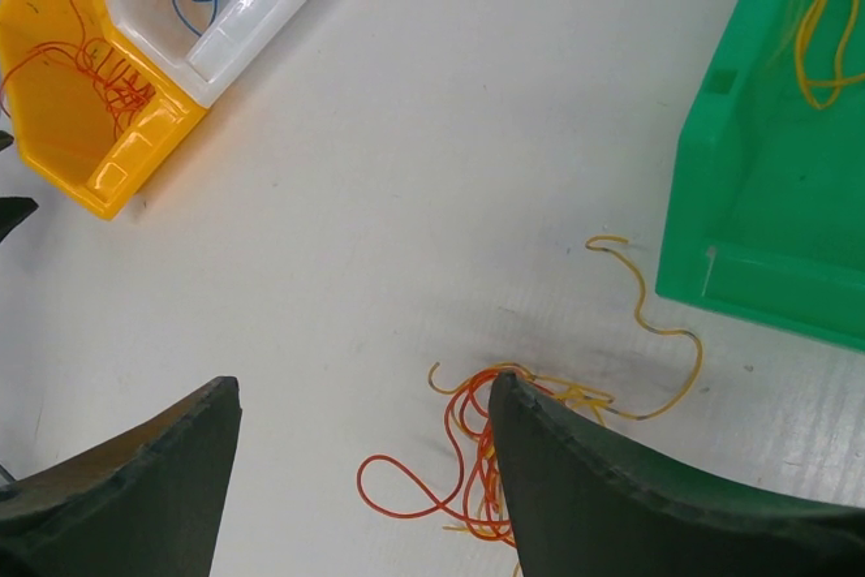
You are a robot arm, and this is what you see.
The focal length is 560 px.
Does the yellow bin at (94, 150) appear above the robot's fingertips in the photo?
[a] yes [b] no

a

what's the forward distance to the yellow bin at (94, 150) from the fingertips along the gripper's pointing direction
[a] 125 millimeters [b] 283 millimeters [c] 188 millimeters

b

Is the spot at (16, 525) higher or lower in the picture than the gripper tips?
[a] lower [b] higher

a

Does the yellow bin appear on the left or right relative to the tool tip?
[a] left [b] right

a

